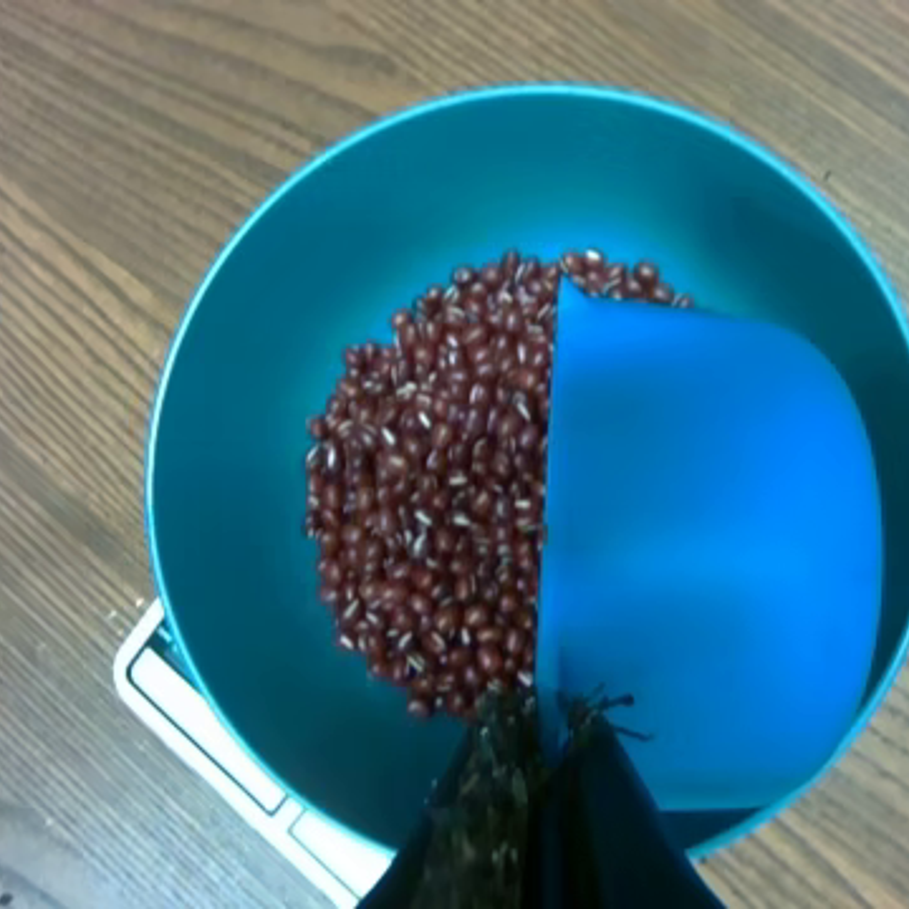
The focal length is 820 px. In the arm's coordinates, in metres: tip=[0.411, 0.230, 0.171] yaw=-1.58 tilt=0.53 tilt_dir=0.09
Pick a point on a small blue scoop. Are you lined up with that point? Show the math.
Small blue scoop: at (708, 556)
Spot straight below the gripper: (592, 608)
Gap right in the image ≈ 0.018 m
Gap up in the image ≈ 0.022 m
Image right, in the arm's axes = (cos(yaw), sin(yaw)) = (cos(-1.58), sin(-1.58)) = (-0.009, -1.000)
Image up, in the arm's axes = (-sin(yaw), cos(yaw)) = (1.000, -0.009)
Move = gap right × image right + gap up × image up = 0.018 × (-0.009, -1.000) + 0.022 × (1.000, -0.009) = (0.022, -0.018) m
Target = tip + move = (0.411, 0.230) + (0.022, -0.018) = (0.433, 0.212) m
Distance to move = √(0.022² + (-0.018)²) = 0.028 m
Lined up (within 0.02 m)? 0.028 ≥ 0.02, so no
